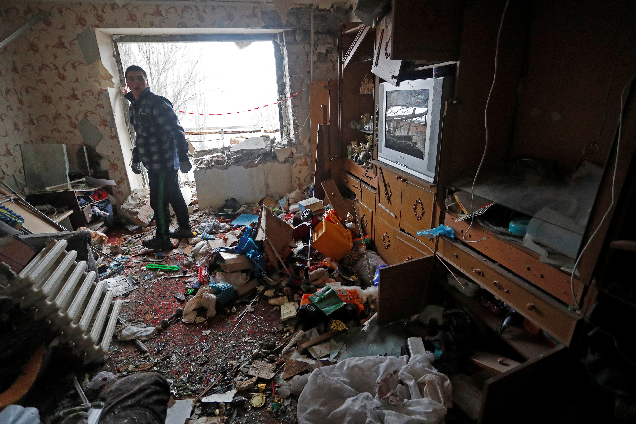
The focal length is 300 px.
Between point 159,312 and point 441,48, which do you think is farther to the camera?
point 159,312

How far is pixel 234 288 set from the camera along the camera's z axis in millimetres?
2262

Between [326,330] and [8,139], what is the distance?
3632mm

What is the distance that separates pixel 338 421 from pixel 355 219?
204cm

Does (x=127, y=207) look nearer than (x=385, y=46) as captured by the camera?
No

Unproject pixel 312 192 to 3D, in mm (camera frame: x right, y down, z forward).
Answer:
(-62, -230, 3531)

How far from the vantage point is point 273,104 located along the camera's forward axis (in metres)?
3.71

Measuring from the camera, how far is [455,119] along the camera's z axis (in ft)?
4.99

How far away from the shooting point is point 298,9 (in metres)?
3.38

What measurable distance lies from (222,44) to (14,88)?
7.13 feet

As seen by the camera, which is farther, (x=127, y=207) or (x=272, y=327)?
(x=127, y=207)

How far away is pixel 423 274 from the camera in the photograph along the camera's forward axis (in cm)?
176

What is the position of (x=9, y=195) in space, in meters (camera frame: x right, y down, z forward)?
(-2.55, -0.14, 2.48)

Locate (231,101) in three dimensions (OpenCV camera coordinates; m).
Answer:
(-1.41, -1.81, 4.90)

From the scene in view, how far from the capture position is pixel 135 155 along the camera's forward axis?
3004mm

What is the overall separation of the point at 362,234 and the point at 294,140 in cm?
191

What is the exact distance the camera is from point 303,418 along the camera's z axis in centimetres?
124

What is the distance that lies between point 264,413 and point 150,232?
2721mm

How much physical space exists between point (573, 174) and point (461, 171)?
47 centimetres

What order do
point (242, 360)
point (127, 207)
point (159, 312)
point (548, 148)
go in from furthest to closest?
point (127, 207)
point (159, 312)
point (242, 360)
point (548, 148)

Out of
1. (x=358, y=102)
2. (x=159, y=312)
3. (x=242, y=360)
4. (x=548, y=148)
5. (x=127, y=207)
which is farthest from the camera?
(x=127, y=207)

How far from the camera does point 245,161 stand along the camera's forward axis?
3.92 meters

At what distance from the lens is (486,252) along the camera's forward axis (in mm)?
1364
